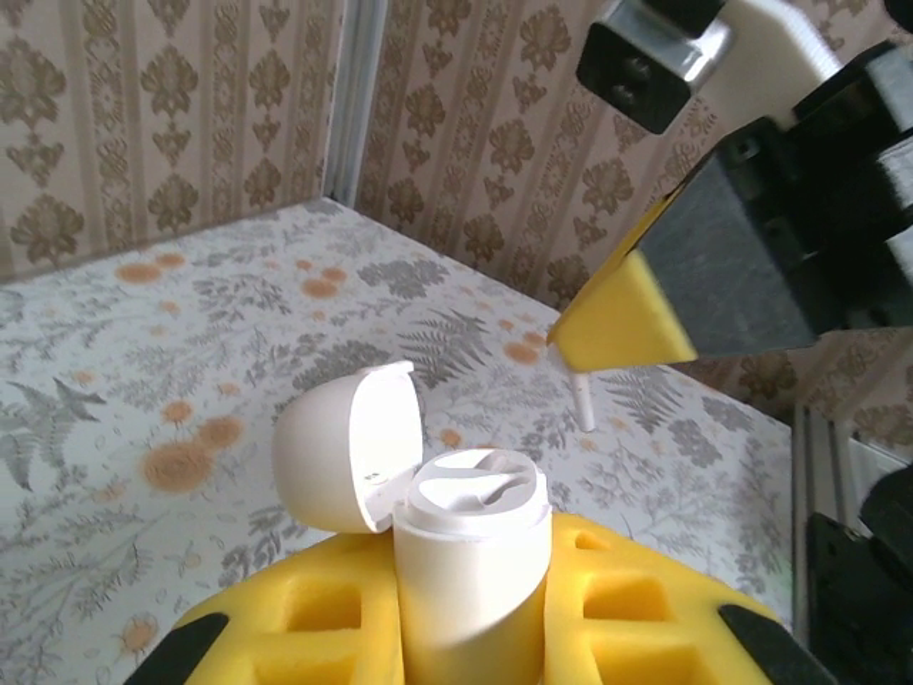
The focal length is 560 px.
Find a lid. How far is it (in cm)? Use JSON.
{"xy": [347, 441], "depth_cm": 6.6}
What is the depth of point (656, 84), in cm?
18.1
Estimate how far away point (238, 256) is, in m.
0.641
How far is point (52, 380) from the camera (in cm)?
42.3
